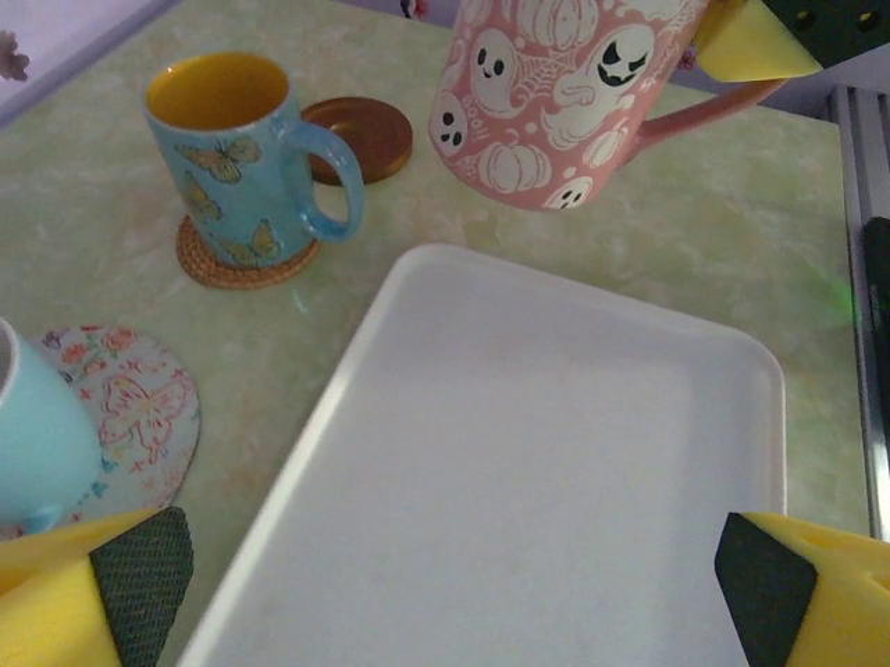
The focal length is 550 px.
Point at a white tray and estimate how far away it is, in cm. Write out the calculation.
Position in the image: (556, 459)
Endpoints: (289, 455), (785, 455)
Size in the image = 785 - 289 = 496 px
Real size: about 28.8 cm
Distance from the camera = focal length * real size / size in the image = 550 * 28.8 / 496 = 31.9 cm
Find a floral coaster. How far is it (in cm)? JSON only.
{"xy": [132, 410], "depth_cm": 32.7}
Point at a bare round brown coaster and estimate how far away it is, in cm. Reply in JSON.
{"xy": [365, 136], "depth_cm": 47.3}
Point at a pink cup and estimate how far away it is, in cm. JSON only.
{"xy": [556, 97], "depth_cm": 19.2}
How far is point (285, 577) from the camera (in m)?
0.28
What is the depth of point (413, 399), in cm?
34.0
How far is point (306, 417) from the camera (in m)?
0.33
